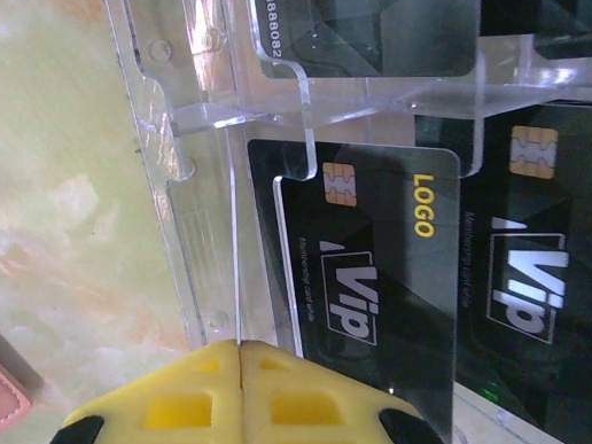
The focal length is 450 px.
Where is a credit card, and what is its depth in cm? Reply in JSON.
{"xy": [370, 226], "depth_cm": 10.8}
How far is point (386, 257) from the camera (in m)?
0.108
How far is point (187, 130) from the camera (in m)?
0.140
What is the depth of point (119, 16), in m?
0.126
